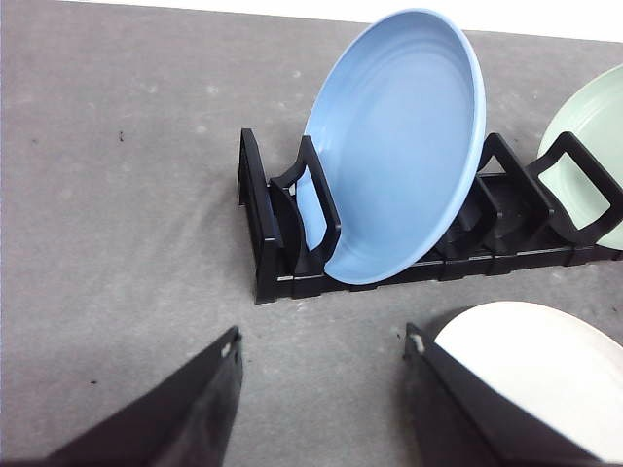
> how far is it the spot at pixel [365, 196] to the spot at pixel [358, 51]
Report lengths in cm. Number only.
11.9
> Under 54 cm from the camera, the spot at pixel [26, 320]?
yes
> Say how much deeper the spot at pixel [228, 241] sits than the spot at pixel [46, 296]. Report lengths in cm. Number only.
6.1
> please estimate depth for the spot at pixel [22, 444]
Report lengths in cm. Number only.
25.9
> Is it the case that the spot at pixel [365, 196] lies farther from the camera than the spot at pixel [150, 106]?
no
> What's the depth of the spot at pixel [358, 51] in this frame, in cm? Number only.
36.2
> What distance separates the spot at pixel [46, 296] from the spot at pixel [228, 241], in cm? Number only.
13.7
